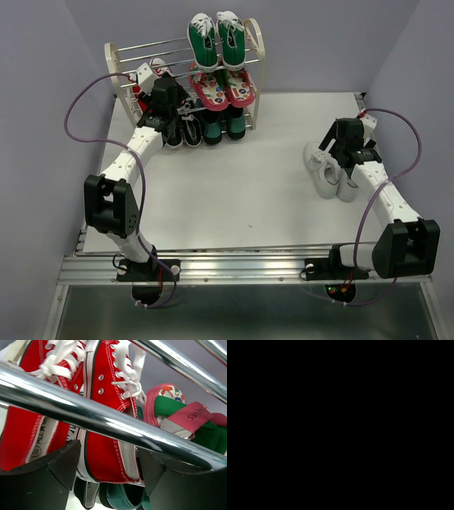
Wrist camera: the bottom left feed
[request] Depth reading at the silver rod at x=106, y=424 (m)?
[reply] 0.060 m
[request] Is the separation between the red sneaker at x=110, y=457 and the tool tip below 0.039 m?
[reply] Yes
